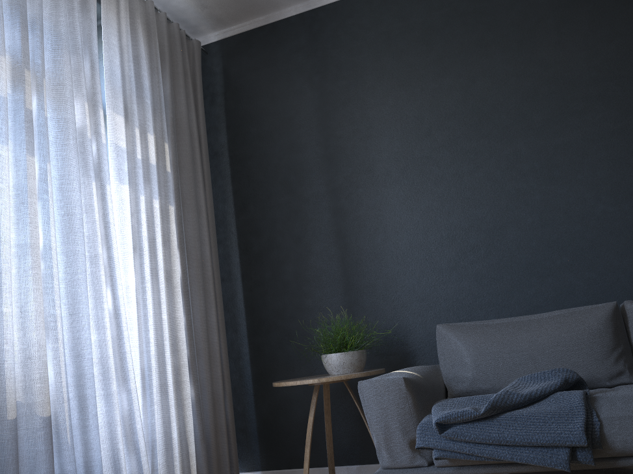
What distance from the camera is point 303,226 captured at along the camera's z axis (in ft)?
11.8

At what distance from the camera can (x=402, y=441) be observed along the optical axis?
2.31 metres

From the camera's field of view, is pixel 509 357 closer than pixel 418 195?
Yes

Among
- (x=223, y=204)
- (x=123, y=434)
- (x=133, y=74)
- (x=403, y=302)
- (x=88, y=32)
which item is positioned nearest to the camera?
(x=123, y=434)

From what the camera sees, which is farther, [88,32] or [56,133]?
[88,32]

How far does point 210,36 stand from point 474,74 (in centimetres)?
184

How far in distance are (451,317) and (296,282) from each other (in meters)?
0.96

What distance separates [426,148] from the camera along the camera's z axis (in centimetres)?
342

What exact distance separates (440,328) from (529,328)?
0.42 m

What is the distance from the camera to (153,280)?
2.80m

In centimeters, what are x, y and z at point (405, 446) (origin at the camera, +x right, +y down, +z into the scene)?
(36, 85, 231)

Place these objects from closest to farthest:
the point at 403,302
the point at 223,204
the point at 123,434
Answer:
1. the point at 123,434
2. the point at 403,302
3. the point at 223,204

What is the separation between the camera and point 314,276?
353 cm

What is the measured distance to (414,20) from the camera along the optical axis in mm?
3566

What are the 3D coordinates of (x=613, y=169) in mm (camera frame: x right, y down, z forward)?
(1567, -354, 3056)

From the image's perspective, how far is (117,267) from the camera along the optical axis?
248 cm

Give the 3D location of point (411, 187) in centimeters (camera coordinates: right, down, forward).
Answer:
(56, -29, 341)

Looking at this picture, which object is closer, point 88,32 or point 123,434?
point 123,434

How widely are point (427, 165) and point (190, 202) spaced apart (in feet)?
4.55

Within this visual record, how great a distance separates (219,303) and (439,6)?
2.21 metres

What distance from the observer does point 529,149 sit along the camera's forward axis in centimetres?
322

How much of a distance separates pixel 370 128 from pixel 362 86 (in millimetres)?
281

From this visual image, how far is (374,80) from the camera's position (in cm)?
359
